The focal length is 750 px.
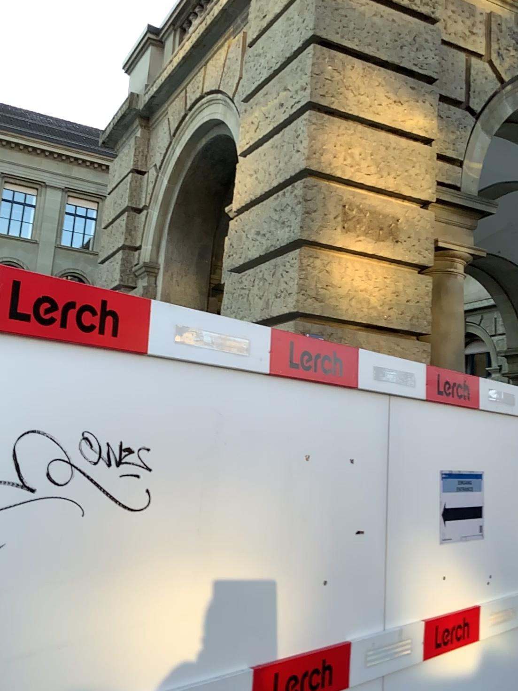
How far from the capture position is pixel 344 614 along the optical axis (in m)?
2.67

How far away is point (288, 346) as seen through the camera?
244 cm

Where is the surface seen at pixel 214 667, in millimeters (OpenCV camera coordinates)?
(-125, 905, 2167)

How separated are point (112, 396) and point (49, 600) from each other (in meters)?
0.49

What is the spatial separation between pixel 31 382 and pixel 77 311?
209 millimetres

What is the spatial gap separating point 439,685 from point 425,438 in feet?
3.30

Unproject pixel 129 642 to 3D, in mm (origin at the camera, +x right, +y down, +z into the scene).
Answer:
(-325, 748, 1941)

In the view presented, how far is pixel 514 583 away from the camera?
12.4 feet

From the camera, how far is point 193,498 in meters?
2.12

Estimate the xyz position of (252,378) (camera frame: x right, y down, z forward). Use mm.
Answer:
(-18, 101, 2304)

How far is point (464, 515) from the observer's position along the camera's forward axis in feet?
11.1

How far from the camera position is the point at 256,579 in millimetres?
2313

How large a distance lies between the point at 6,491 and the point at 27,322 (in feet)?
1.24

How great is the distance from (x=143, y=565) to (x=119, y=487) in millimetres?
223

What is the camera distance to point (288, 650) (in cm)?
243

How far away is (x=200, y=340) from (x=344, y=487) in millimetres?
874

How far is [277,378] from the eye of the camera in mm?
2407

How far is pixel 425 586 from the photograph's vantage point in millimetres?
3097
